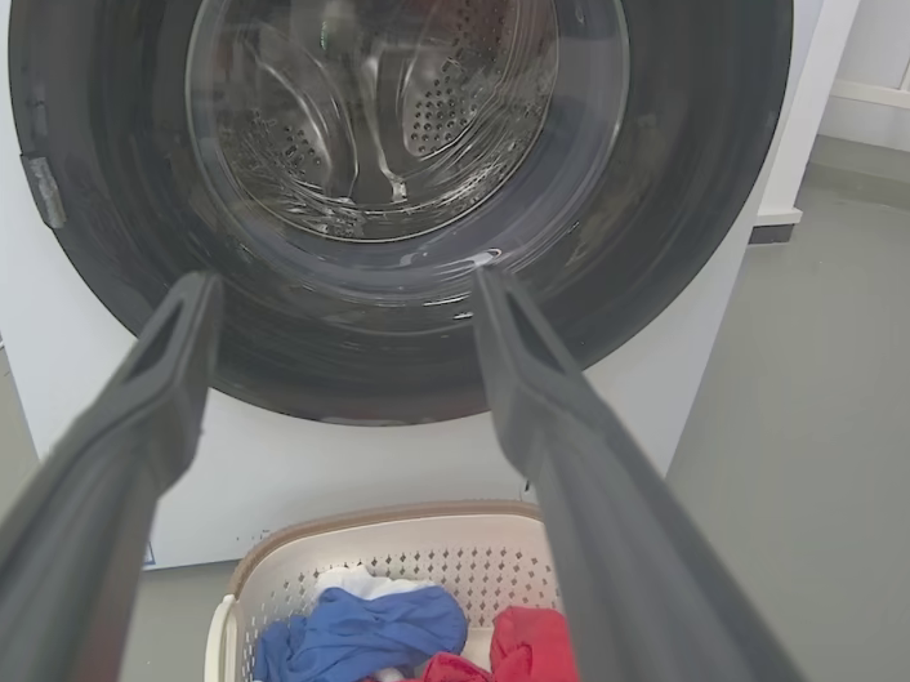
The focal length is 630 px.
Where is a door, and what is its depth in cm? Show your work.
Position in the image: (94, 56)
Edges: (14, 112), (777, 112)
Apparent size = 777 - 14 = 763 px
Real size ≈ 48.6 cm
Depth = focal length × real size / apparent size = 630 × 48.6 / 763 = 40.1 cm
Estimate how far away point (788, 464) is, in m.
0.789
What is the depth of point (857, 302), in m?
1.124
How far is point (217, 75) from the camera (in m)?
0.423
